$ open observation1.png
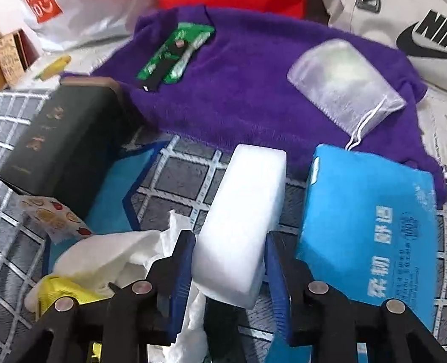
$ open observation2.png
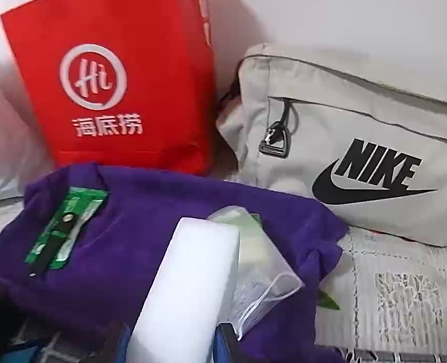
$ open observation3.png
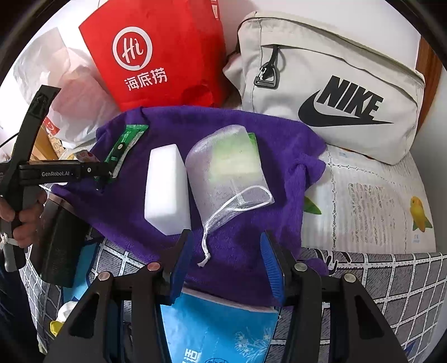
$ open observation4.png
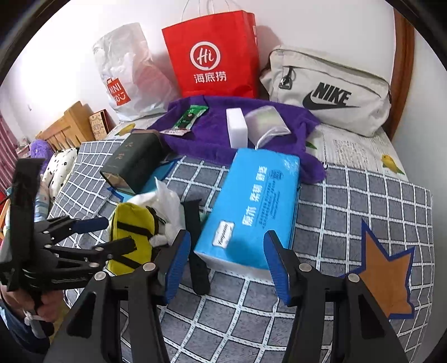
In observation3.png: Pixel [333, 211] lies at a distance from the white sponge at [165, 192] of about 175 millimetres.
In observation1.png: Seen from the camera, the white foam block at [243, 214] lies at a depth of 121 millimetres.
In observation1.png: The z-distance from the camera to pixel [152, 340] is 65 millimetres.
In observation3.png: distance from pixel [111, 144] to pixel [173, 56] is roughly 191 millimetres
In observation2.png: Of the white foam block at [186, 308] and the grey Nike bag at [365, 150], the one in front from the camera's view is the white foam block.
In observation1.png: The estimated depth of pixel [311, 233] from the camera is 127 millimetres.
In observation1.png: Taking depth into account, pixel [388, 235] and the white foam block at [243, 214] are 78 millimetres apart.
